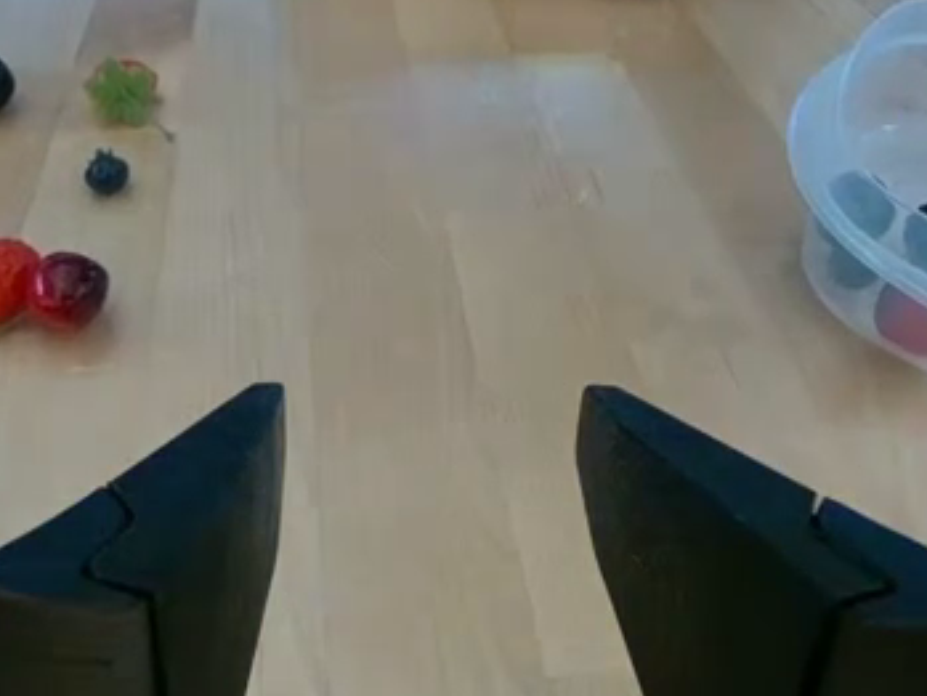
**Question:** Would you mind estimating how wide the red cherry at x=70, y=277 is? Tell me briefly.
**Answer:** It measures about 2.1 cm.

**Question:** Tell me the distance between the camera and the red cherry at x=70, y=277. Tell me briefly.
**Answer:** Somewhere near 24.1 cm.

